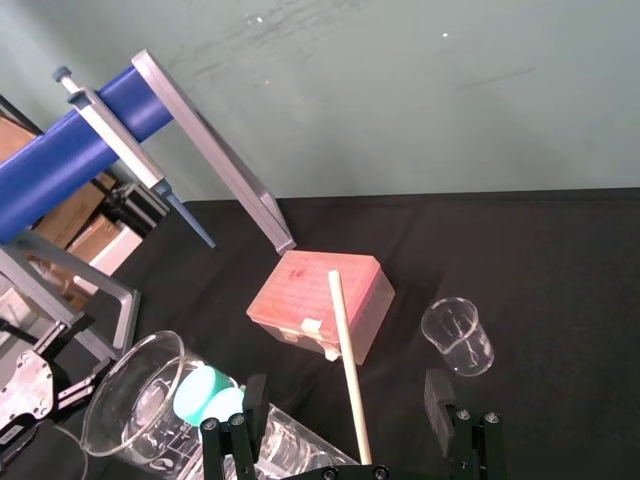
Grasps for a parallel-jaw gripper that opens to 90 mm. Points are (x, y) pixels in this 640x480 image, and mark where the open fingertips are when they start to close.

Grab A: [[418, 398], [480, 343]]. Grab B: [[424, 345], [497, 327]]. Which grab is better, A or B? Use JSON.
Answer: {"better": "B", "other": "finger_hits_object"}

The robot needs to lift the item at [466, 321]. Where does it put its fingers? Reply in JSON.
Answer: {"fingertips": [[424, 360], [500, 321]]}

